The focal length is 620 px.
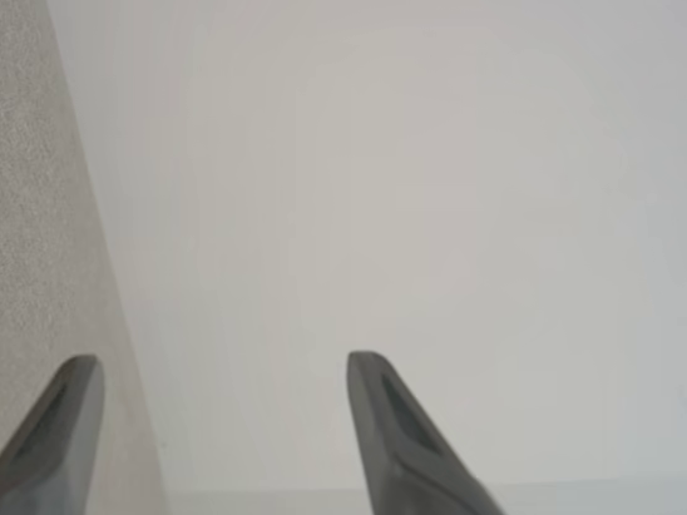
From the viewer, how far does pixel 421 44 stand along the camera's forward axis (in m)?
0.526

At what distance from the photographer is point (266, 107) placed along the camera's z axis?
55.3 centimetres

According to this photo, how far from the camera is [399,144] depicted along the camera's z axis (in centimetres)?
57.0

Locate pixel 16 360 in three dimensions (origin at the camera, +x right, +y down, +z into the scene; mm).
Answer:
(-140, 45, 246)

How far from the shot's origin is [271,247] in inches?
24.51

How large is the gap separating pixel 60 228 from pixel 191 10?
0.925 feet

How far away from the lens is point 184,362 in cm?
73.5

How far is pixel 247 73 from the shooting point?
0.538m

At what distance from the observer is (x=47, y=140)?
0.996ft

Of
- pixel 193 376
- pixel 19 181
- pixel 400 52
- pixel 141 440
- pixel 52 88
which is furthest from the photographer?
pixel 193 376

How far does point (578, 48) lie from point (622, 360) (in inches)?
13.35

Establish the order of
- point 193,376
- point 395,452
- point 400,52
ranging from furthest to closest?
1. point 193,376
2. point 400,52
3. point 395,452

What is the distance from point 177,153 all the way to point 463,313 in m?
0.333

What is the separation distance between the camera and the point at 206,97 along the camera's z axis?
550 mm

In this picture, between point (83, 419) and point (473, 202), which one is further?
point (473, 202)

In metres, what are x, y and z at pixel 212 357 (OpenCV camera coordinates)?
(-0.157, 0.121, 0.724)

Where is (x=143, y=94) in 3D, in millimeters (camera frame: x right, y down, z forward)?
(-184, -151, 550)

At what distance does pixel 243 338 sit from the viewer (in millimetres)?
700

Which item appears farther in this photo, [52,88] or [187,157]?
[187,157]

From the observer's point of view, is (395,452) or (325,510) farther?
(325,510)

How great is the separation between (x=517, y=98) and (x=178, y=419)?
55.8 cm

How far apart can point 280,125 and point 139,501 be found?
33.8 centimetres

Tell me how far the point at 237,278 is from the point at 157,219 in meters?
0.106
